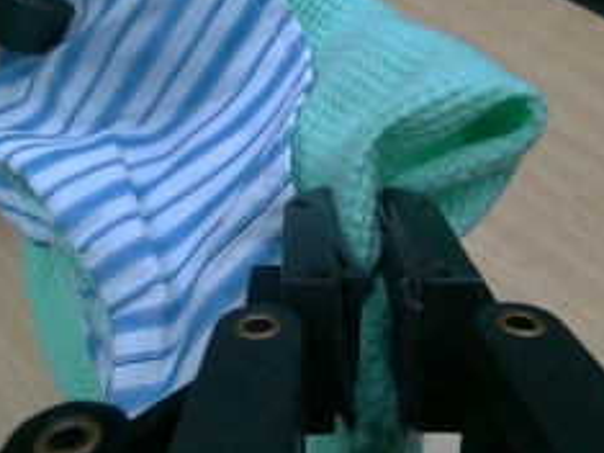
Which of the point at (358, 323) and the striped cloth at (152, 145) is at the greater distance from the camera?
The striped cloth at (152, 145)
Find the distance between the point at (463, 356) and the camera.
73mm
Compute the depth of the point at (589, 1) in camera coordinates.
1635mm
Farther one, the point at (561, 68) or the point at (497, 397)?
The point at (561, 68)
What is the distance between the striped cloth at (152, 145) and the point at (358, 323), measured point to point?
78mm
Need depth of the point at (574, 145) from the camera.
342mm
